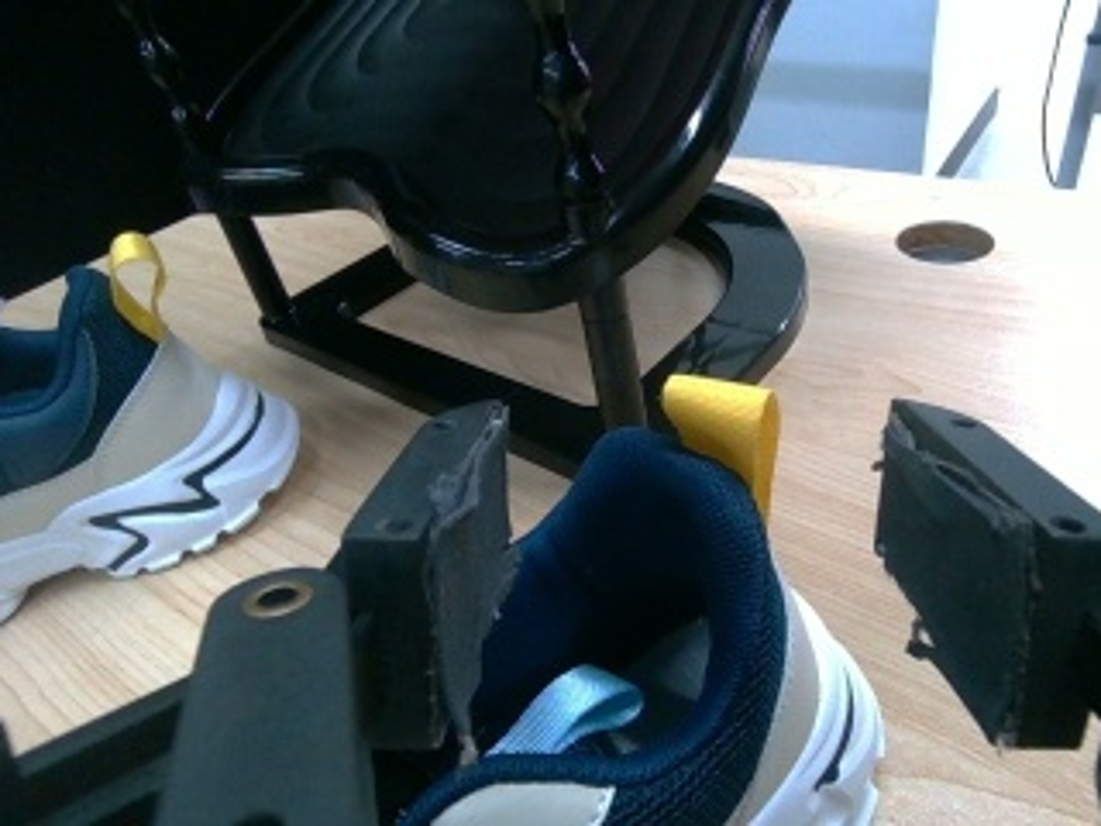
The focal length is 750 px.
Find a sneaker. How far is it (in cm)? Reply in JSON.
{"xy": [98, 452], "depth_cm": 26.1}
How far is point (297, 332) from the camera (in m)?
0.397
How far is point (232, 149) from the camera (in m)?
0.355
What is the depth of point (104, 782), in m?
0.062
